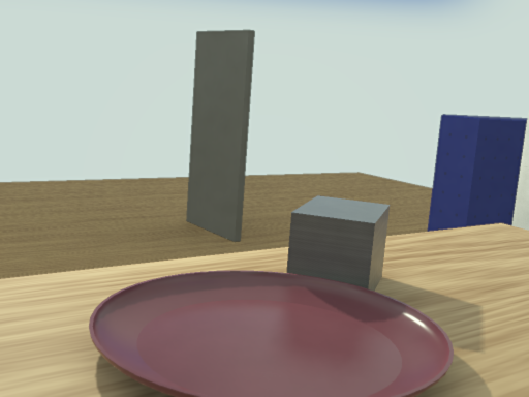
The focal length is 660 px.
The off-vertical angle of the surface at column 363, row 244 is 0°.
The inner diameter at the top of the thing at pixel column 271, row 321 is 0.19 m.
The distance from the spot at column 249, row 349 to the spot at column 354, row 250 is 0.12 m.
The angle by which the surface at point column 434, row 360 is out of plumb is 63°.
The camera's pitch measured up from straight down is 80°.
